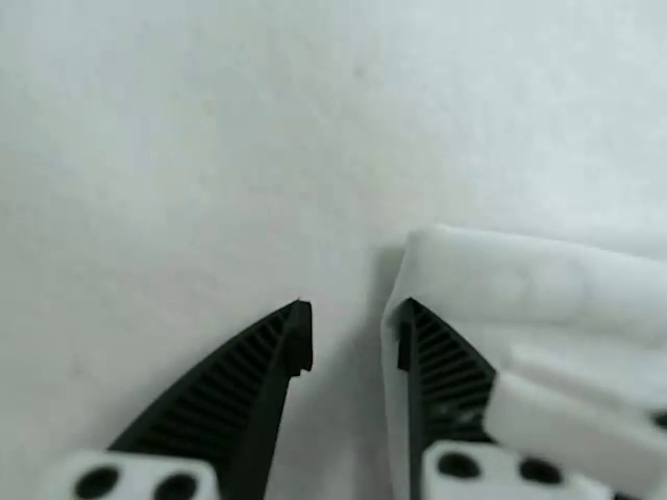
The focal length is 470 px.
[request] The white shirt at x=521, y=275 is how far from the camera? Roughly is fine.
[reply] Approximately 139 mm.
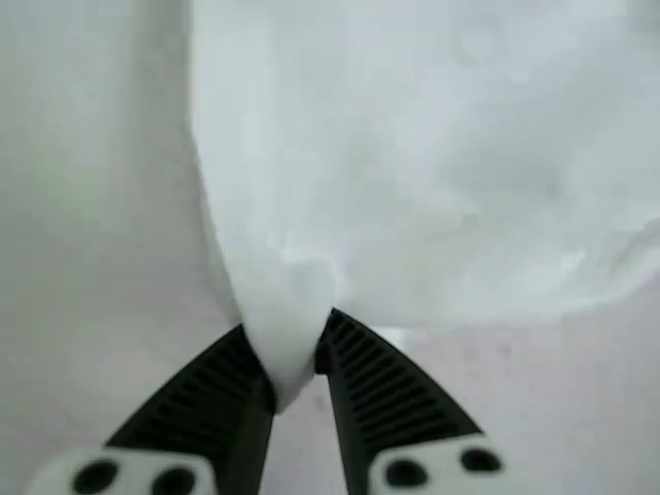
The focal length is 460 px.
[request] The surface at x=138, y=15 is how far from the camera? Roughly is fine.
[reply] Approximately 132 mm.
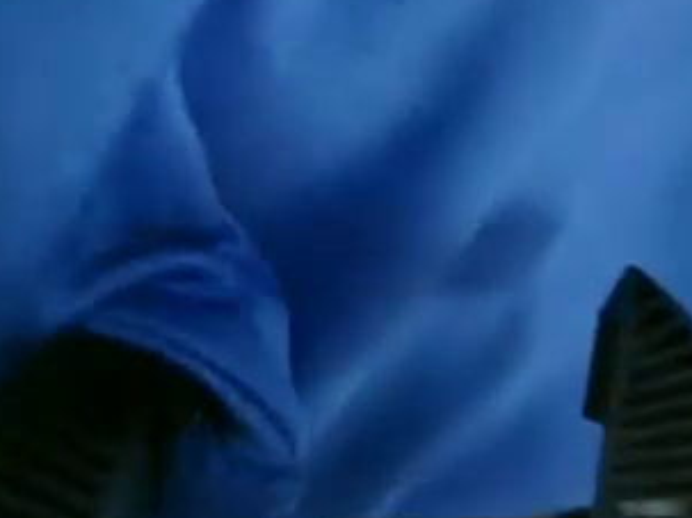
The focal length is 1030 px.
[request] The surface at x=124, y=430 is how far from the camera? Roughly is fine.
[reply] Approximately 103 mm.
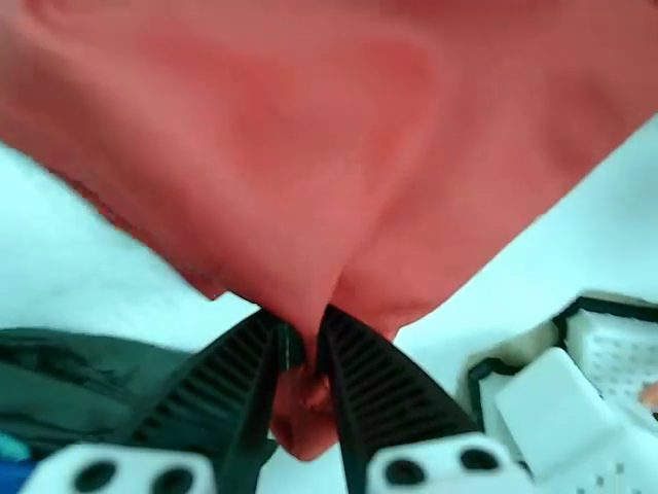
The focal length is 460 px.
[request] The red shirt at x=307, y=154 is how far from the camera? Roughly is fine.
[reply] Approximately 170 mm.
